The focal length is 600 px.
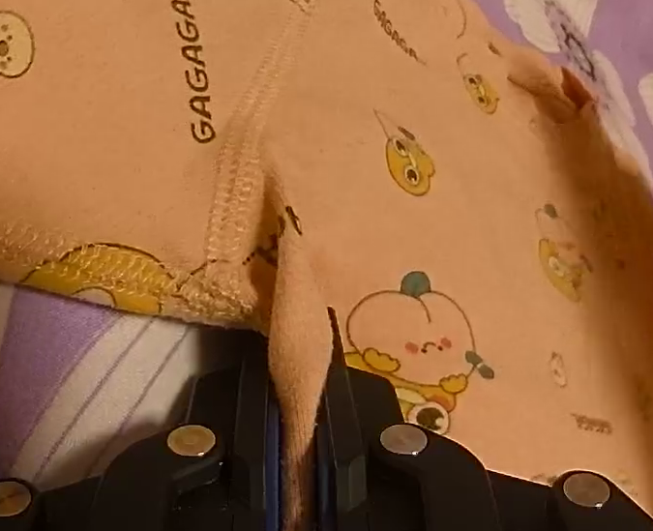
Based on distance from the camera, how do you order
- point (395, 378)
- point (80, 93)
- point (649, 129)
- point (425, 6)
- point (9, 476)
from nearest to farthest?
point (9, 476) < point (80, 93) < point (395, 378) < point (425, 6) < point (649, 129)

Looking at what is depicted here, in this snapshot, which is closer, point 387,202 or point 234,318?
point 234,318

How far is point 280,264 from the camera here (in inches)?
4.18

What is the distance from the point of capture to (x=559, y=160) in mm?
253

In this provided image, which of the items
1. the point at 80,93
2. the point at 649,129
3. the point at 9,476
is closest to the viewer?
the point at 9,476

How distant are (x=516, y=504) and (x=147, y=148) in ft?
0.269

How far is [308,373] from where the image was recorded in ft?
0.308

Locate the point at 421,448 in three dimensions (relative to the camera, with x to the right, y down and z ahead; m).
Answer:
(0.013, 0.026, 0.081)

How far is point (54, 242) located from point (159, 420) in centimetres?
3.2

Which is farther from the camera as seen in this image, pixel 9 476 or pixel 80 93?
pixel 80 93

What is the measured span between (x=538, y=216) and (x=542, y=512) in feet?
0.531

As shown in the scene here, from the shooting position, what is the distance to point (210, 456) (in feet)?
0.251

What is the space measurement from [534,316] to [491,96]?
0.091 metres

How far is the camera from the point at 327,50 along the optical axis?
0.490 ft

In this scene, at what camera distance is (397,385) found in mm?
129

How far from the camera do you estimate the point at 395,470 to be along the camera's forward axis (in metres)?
0.077

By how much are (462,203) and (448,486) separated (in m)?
0.117

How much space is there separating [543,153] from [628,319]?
0.290ft

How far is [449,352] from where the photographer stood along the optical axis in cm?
14.7

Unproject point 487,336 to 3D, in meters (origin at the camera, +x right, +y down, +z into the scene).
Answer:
(0.044, 0.020, 0.161)

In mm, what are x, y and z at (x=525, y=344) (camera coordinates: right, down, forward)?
(61, 26, 176)

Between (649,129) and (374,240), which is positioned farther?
(649,129)

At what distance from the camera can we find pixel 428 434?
83 mm
